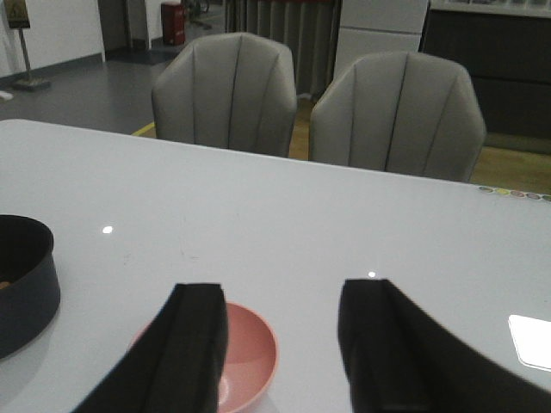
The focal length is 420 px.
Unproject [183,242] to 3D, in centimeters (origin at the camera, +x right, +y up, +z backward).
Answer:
(-13.2, -6.8, -62.9)

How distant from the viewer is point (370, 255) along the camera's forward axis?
2.041 feet

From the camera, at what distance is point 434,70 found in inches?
47.98

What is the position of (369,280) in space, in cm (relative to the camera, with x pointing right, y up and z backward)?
(2.6, -2.2, -11.2)

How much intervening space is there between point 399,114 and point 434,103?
0.10m

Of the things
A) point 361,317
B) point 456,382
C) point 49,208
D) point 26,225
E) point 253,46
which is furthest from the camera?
point 253,46

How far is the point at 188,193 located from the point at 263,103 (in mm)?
672

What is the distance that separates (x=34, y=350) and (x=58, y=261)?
6.08 inches

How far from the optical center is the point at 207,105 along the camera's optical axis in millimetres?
1433

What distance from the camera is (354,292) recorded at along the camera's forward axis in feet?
0.35

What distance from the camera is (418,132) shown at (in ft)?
4.09

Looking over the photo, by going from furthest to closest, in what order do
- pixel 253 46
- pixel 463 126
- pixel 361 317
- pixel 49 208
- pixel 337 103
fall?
1. pixel 253 46
2. pixel 337 103
3. pixel 463 126
4. pixel 49 208
5. pixel 361 317

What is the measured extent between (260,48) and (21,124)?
0.72 m

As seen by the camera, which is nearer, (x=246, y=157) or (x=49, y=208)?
(x=49, y=208)

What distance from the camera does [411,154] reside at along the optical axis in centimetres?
127.1

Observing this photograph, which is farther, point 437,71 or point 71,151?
point 437,71

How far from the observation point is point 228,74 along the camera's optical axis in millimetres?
1413

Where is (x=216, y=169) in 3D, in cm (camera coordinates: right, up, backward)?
(-11.4, 5.4, -85.7)

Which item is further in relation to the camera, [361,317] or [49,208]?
[49,208]

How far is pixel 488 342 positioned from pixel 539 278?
6.80 inches

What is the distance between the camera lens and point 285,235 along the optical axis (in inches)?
25.90

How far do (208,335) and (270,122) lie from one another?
4.187 feet

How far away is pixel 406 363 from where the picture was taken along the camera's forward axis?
82mm
